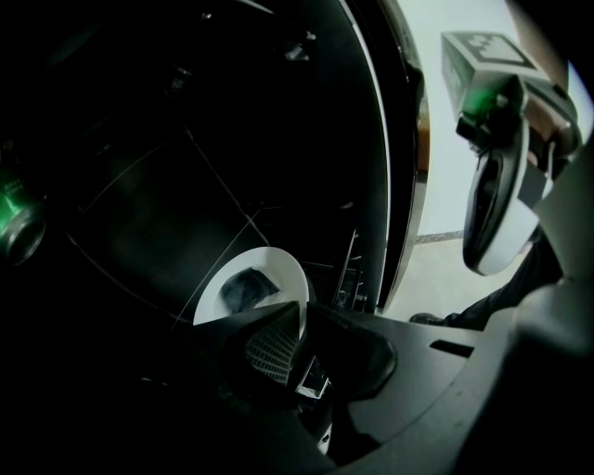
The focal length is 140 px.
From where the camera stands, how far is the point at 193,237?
22.5cm

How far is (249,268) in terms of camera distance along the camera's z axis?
156 millimetres

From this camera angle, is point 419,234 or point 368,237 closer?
point 368,237

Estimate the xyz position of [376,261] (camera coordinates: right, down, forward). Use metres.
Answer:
(0.168, 0.054, 0.283)

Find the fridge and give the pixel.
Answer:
(187, 140)

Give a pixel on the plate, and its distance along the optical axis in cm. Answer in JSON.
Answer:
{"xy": [271, 270], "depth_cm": 14.9}

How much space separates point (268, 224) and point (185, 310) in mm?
248

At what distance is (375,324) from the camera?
0.198 ft

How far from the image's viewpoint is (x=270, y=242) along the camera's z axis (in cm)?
38.8

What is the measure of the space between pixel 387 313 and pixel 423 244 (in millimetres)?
497

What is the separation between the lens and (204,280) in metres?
0.236

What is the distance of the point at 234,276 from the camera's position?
0.155 m

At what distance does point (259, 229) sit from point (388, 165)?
0.310 m

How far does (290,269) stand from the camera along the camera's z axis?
0.139m

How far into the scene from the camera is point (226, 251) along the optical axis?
0.282 m

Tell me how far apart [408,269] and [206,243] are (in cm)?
91.4

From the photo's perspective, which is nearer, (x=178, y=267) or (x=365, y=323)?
(x=365, y=323)

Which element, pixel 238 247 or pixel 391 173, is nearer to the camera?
pixel 391 173

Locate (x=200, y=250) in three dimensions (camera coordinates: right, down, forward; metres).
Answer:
(-0.191, 0.026, 0.236)
